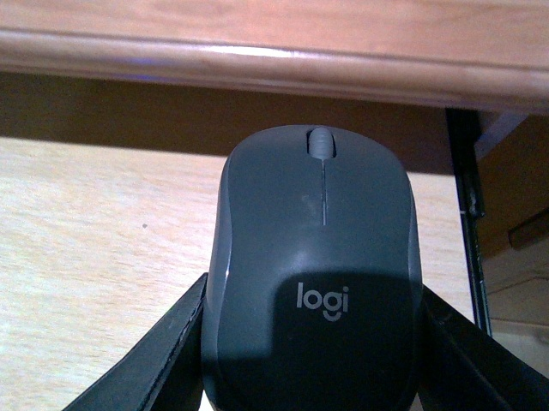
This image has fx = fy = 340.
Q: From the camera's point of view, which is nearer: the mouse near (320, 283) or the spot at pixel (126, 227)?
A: The mouse near (320, 283)
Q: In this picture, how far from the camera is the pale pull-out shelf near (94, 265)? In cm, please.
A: Roughly 17.7 centimeters
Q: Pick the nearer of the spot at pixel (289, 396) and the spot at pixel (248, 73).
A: The spot at pixel (289, 396)
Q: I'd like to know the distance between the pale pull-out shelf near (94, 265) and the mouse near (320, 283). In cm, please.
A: Roughly 14.5 centimeters
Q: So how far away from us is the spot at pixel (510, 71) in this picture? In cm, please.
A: Roughly 12.6 centimeters
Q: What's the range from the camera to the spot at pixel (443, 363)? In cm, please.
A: Roughly 7.6 centimeters
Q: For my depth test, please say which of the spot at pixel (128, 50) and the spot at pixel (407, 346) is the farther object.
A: The spot at pixel (128, 50)
